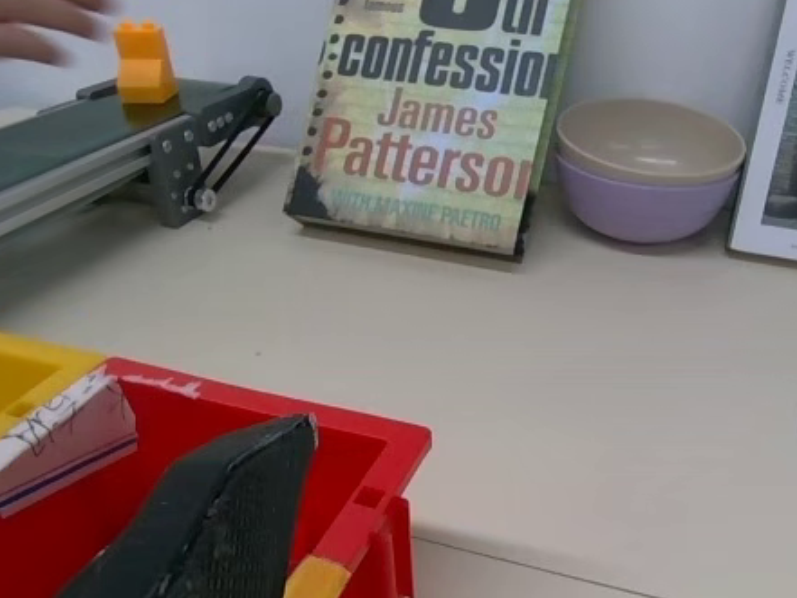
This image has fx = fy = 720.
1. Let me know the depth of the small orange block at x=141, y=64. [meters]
Estimated at 0.523 m.
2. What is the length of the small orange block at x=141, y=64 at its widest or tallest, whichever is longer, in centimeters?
About 5.6 cm, I think.
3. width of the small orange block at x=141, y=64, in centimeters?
I'd say 3.8 cm.
